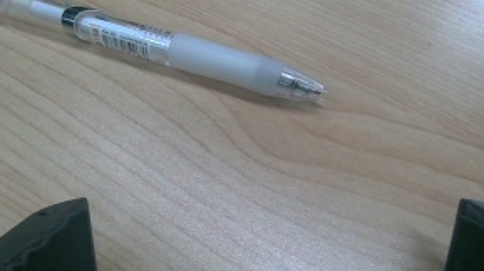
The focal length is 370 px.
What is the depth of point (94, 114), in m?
0.122
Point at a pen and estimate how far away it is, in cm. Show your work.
Pixel: (186, 52)
Edge pixels: (140, 58), (149, 27)
Span in pixels = sqrt((149 - 140)^2 + (58 - 27)^2) = 32 px
Actual span ≈ 1.1 cm
Distance from the camera = focal length * actual span / span in pixels = 370 * 1.1 / 32 = 12.7 cm
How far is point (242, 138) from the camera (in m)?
0.117
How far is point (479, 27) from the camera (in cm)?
13.9
